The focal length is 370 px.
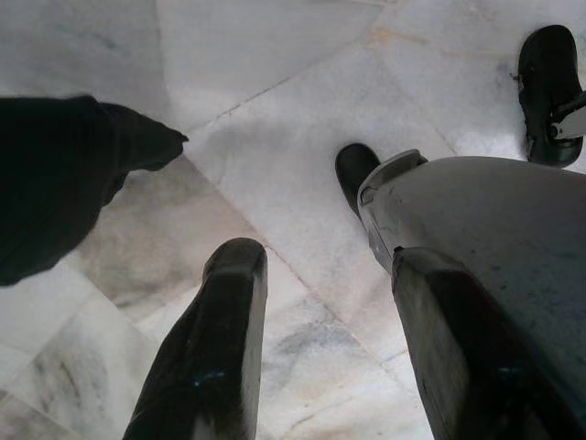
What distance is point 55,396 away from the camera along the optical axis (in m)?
0.77

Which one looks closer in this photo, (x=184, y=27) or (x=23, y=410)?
(x=184, y=27)

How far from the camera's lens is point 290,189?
0.61m

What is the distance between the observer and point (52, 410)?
785 mm

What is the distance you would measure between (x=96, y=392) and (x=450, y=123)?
0.83 meters

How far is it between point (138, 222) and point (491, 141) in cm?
59.1

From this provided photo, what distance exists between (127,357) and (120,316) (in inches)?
3.52

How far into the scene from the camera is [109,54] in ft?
1.92

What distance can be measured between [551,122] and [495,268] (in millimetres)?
541

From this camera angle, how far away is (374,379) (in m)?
0.68

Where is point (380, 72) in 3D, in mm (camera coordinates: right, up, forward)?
(127, 220, 560)

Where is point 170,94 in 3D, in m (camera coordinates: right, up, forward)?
(-0.199, 0.198, 0.591)

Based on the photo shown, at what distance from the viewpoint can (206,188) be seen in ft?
2.04

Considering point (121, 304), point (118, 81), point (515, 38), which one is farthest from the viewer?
point (121, 304)

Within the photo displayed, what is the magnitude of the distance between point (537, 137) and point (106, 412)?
3.062 feet

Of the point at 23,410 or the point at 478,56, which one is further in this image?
the point at 23,410

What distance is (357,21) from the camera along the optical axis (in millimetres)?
544

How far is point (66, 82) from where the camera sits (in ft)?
1.98

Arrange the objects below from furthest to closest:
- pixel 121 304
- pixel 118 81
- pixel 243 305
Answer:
pixel 121 304 > pixel 118 81 > pixel 243 305

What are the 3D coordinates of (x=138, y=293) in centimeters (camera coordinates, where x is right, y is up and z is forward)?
(-28.8, -13.6, 68.0)

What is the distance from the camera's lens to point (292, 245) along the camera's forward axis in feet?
2.07

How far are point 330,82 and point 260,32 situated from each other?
127 millimetres
